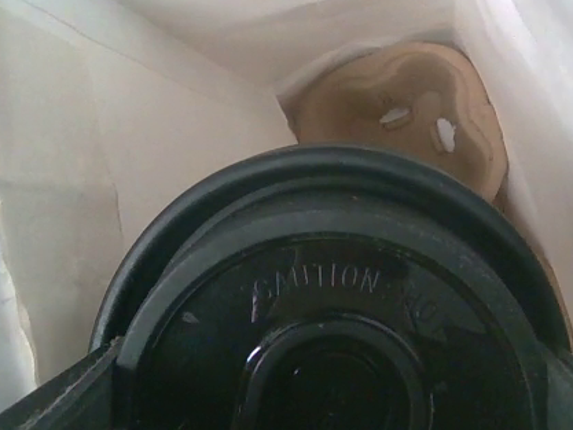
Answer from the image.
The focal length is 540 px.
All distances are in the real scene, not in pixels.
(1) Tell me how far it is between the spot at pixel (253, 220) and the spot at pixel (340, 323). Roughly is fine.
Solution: 2 centimetres.
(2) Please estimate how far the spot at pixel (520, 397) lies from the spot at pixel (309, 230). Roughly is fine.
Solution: 4 centimetres.
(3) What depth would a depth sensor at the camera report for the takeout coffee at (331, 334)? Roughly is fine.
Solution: 8 centimetres.
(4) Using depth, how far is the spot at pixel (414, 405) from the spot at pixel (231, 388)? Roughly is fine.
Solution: 3 centimetres.
